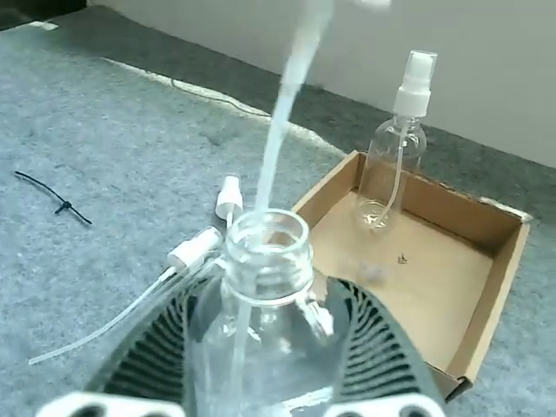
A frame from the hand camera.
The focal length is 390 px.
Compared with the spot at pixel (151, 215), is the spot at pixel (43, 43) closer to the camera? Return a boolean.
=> false
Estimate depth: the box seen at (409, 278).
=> 306 millimetres
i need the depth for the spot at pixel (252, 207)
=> 353 millimetres
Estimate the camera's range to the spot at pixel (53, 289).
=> 282 millimetres
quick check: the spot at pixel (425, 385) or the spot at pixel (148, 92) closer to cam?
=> the spot at pixel (425, 385)
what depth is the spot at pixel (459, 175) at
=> 404 millimetres
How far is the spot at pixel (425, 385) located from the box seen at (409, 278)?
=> 237 millimetres
